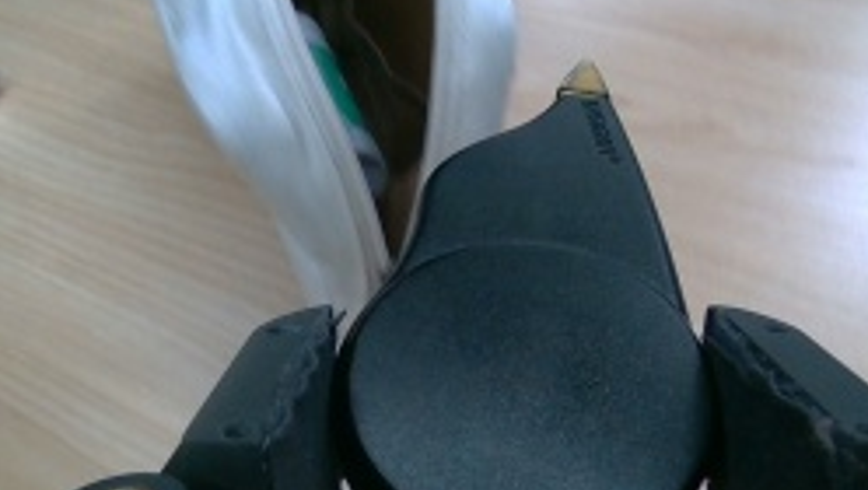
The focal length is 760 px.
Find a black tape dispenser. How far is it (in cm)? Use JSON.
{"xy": [523, 407], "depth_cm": 8.7}
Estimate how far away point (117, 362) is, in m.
0.230
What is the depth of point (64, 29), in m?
0.359
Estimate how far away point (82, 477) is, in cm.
20.5
